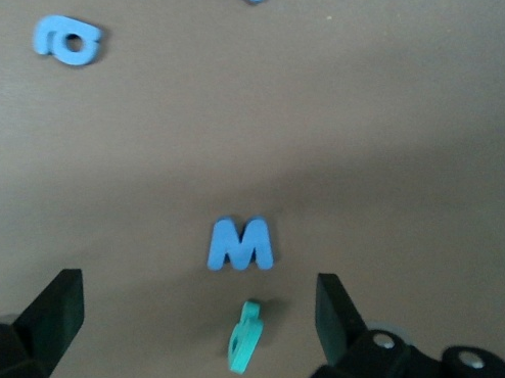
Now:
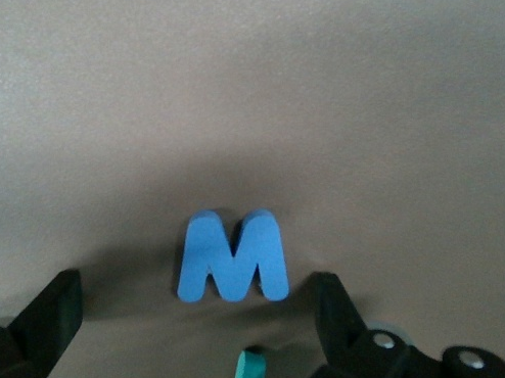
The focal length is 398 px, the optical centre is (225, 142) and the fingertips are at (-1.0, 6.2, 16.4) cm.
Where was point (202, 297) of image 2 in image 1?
[222, 267]
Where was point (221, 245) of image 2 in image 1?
[233, 236]
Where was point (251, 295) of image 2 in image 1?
[250, 267]
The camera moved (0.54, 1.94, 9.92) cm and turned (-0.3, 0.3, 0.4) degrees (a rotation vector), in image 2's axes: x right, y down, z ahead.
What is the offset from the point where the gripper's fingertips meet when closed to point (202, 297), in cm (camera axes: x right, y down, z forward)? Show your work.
Match in image 1: (222, 267)
Lens distortion: small
With the camera's turn undone = (222, 267) rotated by (0.3, -0.3, -0.4) degrees = (221, 265)
Shift in y = 265 - 297 = -32 px
Pixels from centre = 265 - 142 = 123 px
Depth = (focal length * move down - pixels from centre * move ahead) / shift = (398 * 1.94 - 123 * 9.92) / (-32) = (772.12 - 1220.16) / (-32) = -448.04 / (-32) = 14.0 cm
Right of the camera = (x - centre x) * depth / focal length = (202 - 225) * 14.0 / 398 = -0.8 cm
Down from the camera = (y - centre y) * depth / focal length = (297 - 142) * 14.0 / 398 = 5.5 cm
From the fingertips = (right, down, depth) - fingertips = (-0.8, 5.5, 14.0) - (-1.0, 6.2, 16.4) = (0.2, -0.7, -2.4) cm
Would the fingertips close on that exact spot? yes
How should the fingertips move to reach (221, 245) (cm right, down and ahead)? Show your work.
Match in image 1: (233, 236)
Lens distortion: small
With the camera's turn undone = (233, 236) rotated by (0.3, -0.3, -0.4) degrees = (232, 234)
Shift in x = 232 - 221 = 11 px
Pixels from centre = 232 - 225 = 7 px
Depth = (focal length * move right - pixels from centre * move ahead) / shift = (398 * 0.54 - 7 * 9.92) / 11 = (214.92 - 69.44) / 11 = 145.48 / 11 = 13.2 cm
Right of the camera = (x - centre x) * depth / focal length = (221 - 225) * 13.2 / 398 = -0.1 cm
Down from the camera = (y - centre y) * depth / focal length = (245 - 142) * 13.2 / 398 = 3.4 cm
From the fingertips = (right, down, depth) - fingertips = (-0.1, 3.4, 13.2) - (-1.0, 6.2, 16.4) = (0.9, -2.8, -3.2) cm
Would the fingertips close on that exact spot? no
